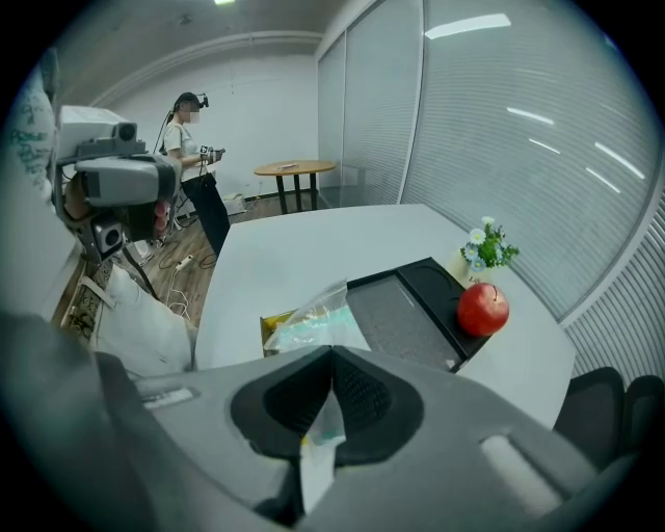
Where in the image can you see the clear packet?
[317, 327]

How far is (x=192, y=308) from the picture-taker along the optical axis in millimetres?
1093

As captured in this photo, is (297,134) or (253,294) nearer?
(253,294)

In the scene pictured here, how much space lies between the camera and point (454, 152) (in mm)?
550

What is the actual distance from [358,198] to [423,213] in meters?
0.995

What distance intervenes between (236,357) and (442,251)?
2.096ft

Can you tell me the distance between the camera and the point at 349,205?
1.843 m

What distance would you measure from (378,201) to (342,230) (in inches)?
36.15

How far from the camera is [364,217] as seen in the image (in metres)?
0.638

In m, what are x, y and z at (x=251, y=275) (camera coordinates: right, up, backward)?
(-0.212, -0.024, -0.379)

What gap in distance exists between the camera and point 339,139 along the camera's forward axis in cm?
162.7

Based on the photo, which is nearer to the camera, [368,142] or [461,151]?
[461,151]

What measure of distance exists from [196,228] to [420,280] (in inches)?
125.75

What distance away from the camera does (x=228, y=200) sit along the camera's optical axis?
2.289m

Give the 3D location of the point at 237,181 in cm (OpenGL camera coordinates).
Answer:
(-182.2, 161.7, -248.5)

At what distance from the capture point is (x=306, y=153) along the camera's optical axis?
8.037ft

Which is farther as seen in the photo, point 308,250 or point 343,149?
point 343,149

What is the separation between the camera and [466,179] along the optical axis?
551mm
